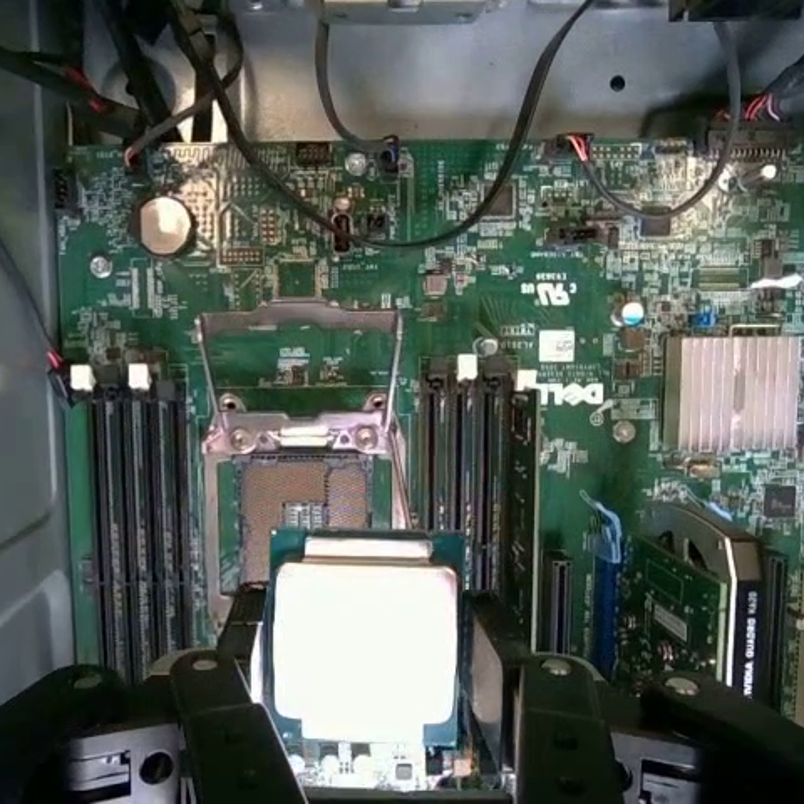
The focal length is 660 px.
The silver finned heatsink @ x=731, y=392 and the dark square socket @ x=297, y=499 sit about 16 cm from each other.
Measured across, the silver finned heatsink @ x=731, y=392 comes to 5 cm.
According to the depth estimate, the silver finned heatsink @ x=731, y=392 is 23 cm from the camera.
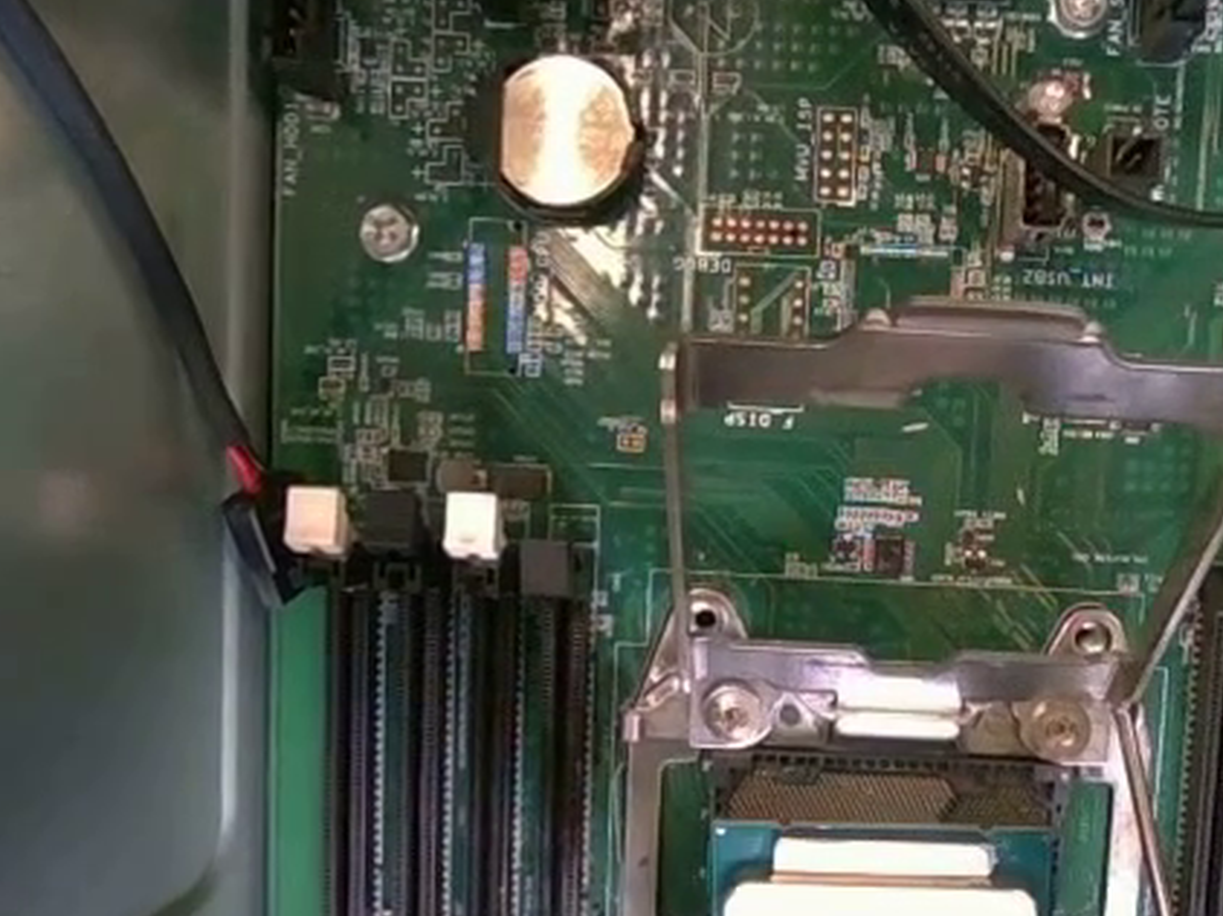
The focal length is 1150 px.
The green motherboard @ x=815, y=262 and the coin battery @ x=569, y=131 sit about 4 cm from each other.
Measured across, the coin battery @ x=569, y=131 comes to 2 cm.
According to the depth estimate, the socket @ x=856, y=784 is 16 cm from the camera.
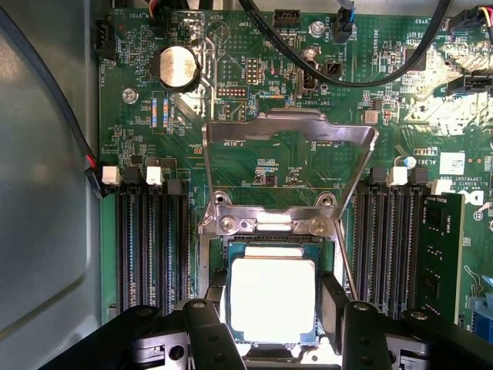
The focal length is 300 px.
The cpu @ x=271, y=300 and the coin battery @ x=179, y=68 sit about 12 cm from each other.
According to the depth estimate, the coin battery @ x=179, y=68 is 15 cm from the camera.
